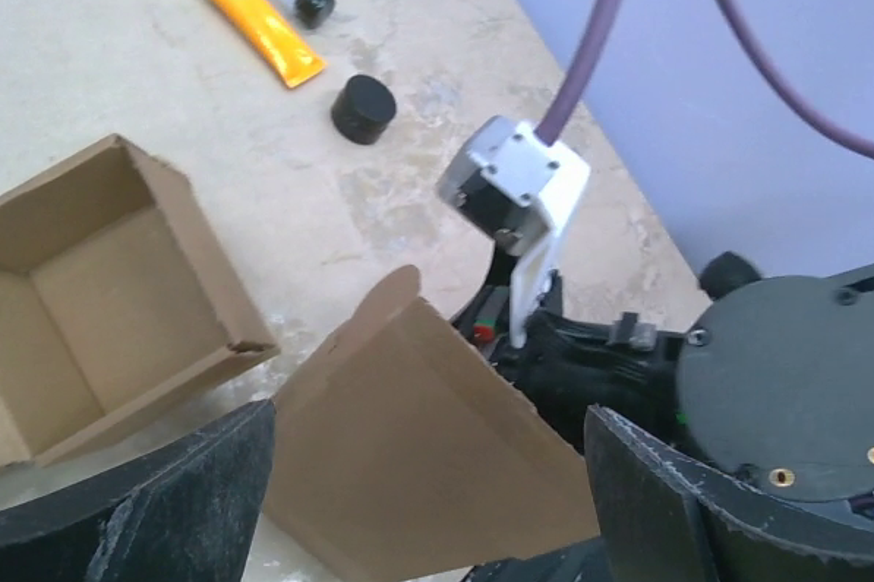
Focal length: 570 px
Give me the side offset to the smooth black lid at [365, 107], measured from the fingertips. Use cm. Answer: Roughly 6.4 cm left.
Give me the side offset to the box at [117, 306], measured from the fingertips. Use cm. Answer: Roughly 17.5 cm left.
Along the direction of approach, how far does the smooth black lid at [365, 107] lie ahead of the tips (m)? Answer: Something like 0.343 m.
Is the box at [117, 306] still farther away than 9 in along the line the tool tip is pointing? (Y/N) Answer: N
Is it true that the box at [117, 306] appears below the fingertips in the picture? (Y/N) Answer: N.
